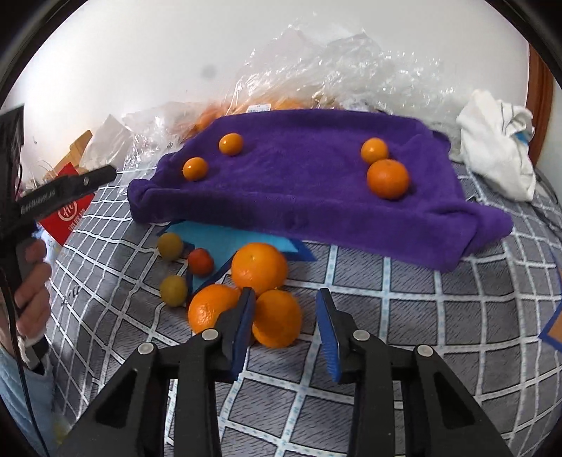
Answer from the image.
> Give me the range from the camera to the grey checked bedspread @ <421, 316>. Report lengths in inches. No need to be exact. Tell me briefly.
Estimated at 5 in.
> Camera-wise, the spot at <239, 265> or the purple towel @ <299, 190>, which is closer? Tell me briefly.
Should be the spot at <239, 265>.
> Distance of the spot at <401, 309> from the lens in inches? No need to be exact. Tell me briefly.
Looks like 5 in.
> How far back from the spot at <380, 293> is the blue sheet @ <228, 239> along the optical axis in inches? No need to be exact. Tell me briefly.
About 2 in further away.
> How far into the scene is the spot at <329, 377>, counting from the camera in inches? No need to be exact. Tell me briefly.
4 in from the camera.
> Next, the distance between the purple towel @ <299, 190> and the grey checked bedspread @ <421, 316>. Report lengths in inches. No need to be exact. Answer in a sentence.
I get 6 in.
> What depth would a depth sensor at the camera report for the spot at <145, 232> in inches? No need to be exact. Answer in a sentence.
I'd estimate 9 in.
